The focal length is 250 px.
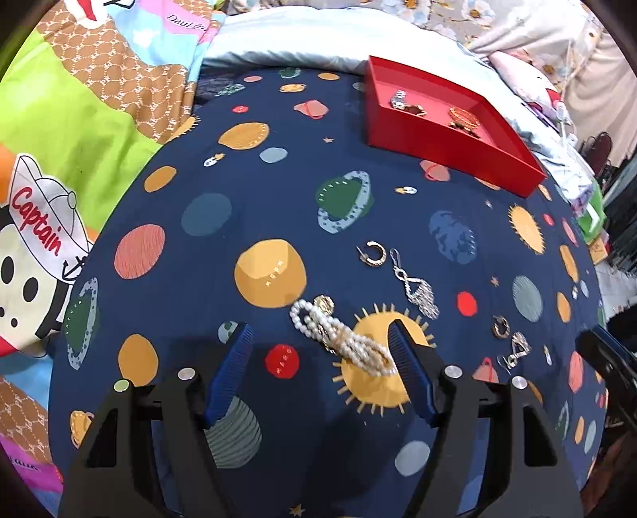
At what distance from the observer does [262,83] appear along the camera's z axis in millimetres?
300

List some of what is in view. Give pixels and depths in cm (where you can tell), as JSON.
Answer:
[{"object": "gold hoop earring", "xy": [374, 253]}, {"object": "silver drop earring", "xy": [414, 287], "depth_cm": 16.2}, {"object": "pearl bracelet", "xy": [342, 339]}, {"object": "bright cartoon blanket", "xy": [80, 120]}]

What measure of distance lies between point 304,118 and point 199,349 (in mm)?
253

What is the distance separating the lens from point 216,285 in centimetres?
14.6

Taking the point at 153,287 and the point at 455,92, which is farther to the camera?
the point at 455,92

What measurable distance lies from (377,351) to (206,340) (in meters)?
0.101

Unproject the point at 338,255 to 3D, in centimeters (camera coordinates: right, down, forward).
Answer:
(1.3, -0.3, 16.7)

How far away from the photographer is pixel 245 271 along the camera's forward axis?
15.3cm

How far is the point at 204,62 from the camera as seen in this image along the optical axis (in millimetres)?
299

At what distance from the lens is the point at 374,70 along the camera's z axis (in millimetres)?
325

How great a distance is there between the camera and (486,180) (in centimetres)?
23.5

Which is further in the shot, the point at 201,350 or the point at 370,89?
the point at 370,89

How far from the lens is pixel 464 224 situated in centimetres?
19.7

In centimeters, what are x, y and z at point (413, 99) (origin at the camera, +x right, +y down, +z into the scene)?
(15.6, -26.2, 32.0)

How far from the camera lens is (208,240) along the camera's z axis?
0.160 m

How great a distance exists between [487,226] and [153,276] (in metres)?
0.292

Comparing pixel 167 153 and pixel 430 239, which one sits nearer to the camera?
pixel 430 239

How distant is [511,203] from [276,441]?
1.092 feet
